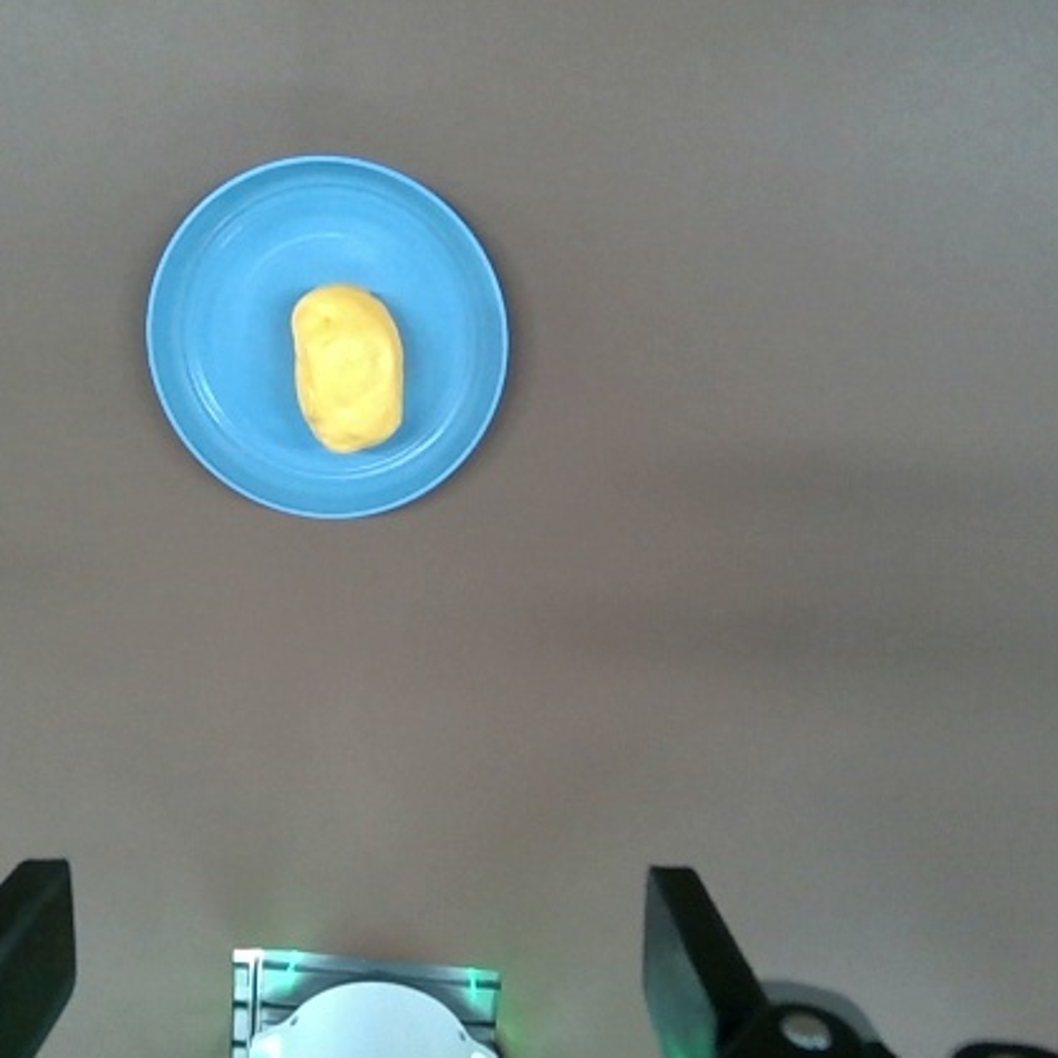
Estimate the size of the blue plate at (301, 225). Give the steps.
Real span ≈ 19.9 cm
Edge pixels: (327, 157), (327, 517)
Span in the image = 517 − 157 = 360 px
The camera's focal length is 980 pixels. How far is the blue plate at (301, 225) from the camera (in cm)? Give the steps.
Distance = focal length × real span / span in the image = 980 × 19.9 / 360 = 54.2 cm
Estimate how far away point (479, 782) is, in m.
0.65
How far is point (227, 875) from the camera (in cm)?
68.1
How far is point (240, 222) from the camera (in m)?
0.53
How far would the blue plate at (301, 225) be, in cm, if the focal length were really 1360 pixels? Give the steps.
Distance = focal length × real span / span in the image = 1360 × 19.9 / 360 = 75.2 cm
